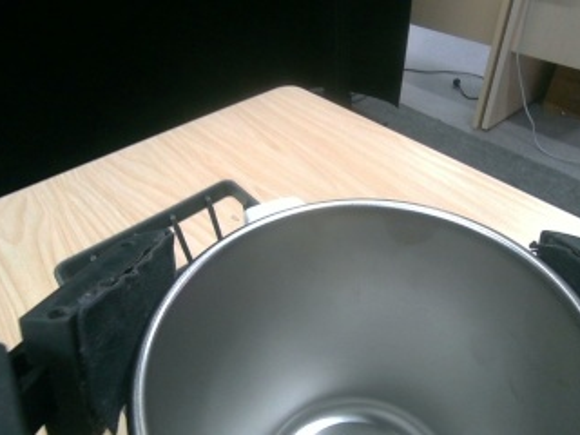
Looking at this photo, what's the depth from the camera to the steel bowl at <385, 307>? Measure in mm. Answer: 97
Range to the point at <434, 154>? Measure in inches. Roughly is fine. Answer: 15
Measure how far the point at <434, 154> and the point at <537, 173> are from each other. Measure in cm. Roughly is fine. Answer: 128
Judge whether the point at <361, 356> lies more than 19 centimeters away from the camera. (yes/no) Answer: no
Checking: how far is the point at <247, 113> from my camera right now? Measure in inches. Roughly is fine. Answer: 19
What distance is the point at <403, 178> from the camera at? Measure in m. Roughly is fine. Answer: 0.37
